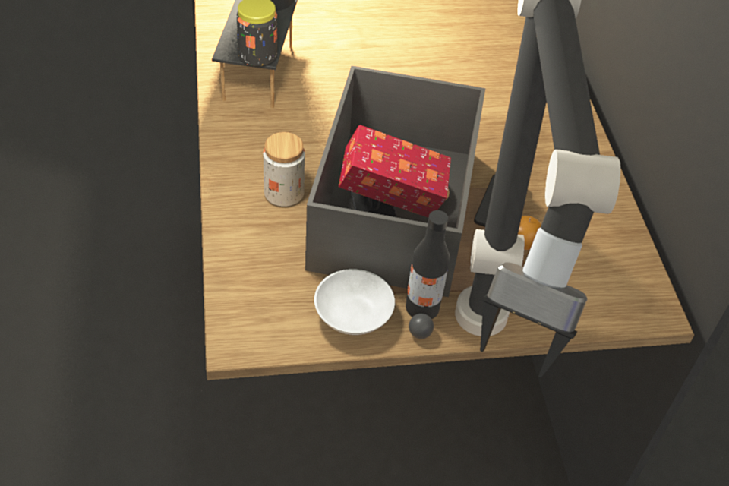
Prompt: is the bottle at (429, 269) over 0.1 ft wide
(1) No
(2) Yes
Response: (2) Yes

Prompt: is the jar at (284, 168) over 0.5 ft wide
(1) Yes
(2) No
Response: (2) No

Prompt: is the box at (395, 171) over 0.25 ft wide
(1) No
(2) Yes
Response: (2) Yes

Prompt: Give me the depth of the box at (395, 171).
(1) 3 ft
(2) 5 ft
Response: (2) 5 ft

